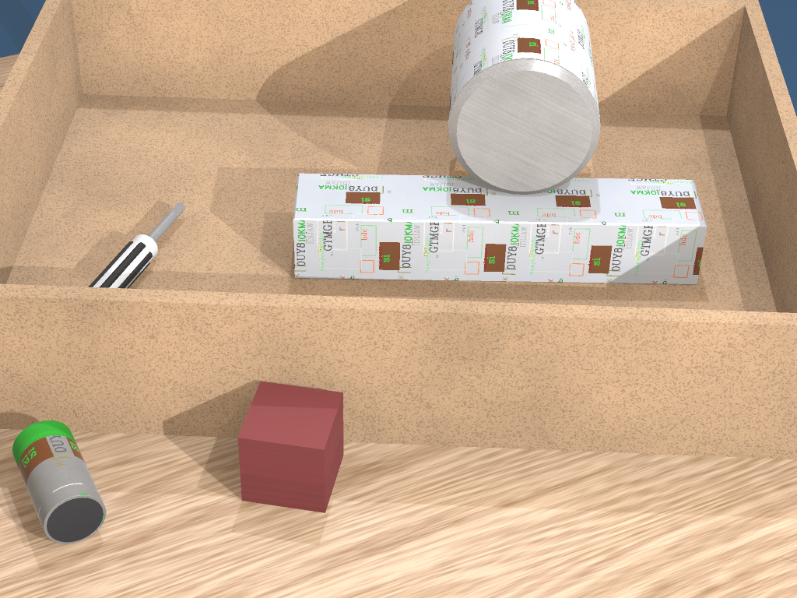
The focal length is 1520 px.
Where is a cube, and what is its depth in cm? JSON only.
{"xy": [291, 446], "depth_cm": 62.3}
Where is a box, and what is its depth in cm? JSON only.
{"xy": [496, 230], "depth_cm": 74.9}
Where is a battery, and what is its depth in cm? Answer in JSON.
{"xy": [58, 482], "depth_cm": 61.8}
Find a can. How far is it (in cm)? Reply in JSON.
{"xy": [523, 94], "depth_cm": 73.1}
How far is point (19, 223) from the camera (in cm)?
78.0
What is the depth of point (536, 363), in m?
0.65
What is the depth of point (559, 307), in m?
0.64
